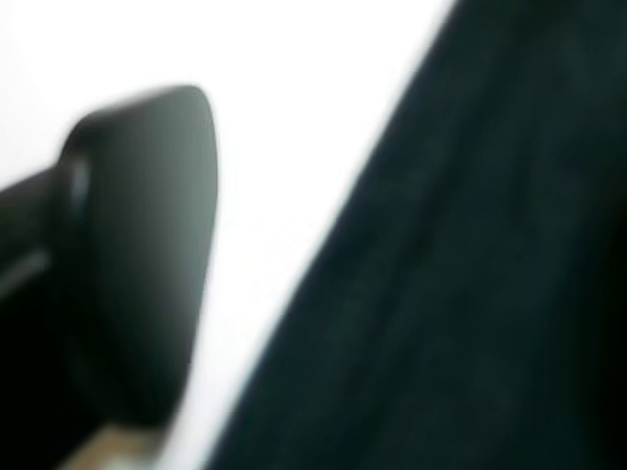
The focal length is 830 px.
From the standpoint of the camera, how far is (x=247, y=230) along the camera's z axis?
12.7cm

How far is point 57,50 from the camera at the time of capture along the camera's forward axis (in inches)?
5.54

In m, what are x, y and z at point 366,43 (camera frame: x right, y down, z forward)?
(0.009, -0.033, 0.141)

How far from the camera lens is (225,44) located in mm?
141

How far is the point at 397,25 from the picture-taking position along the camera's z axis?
140 mm

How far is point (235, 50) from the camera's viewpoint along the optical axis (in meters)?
0.141

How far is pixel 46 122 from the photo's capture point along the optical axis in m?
0.138

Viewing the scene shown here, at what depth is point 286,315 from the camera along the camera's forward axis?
11.6 cm

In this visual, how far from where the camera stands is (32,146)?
0.137m

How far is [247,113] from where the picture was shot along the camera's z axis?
5.43 inches
